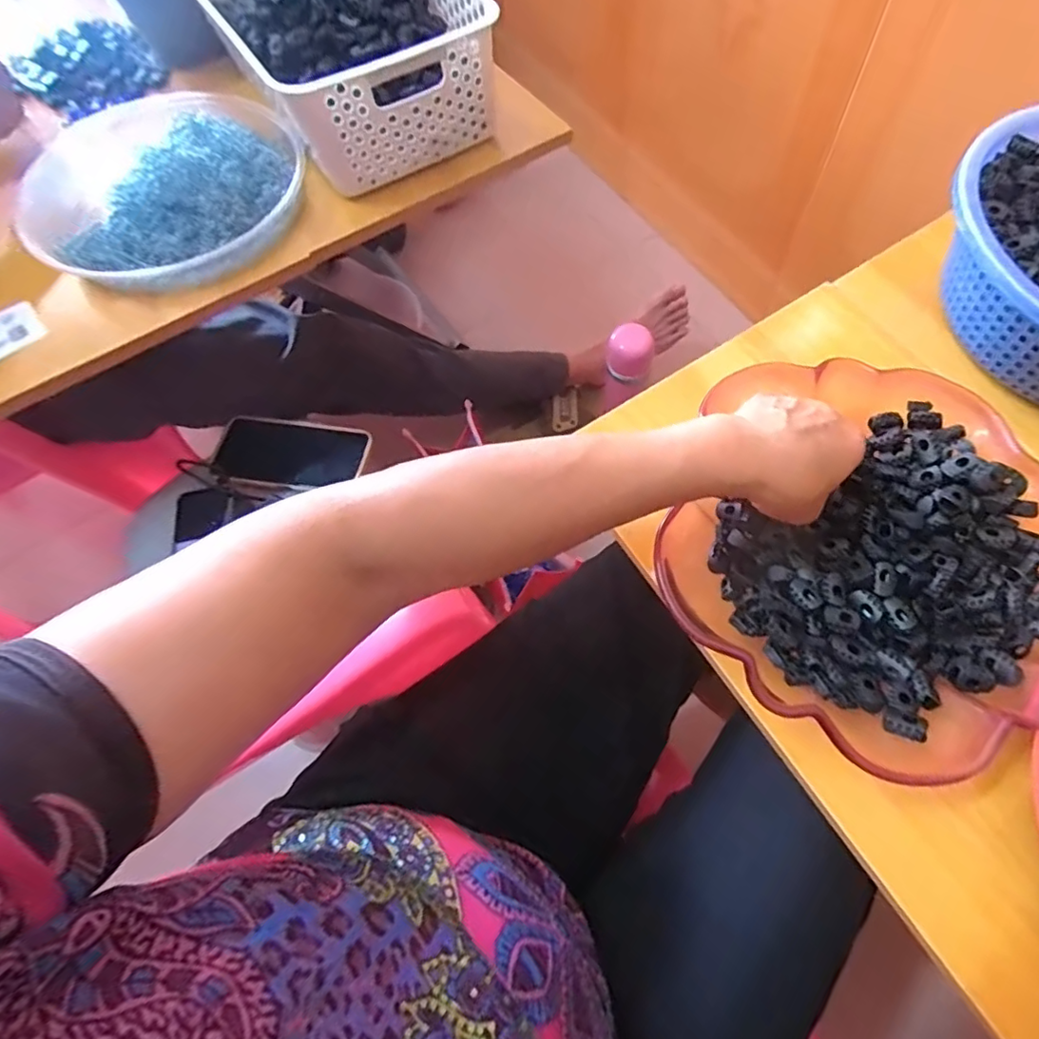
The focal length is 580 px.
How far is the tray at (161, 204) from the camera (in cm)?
51.5
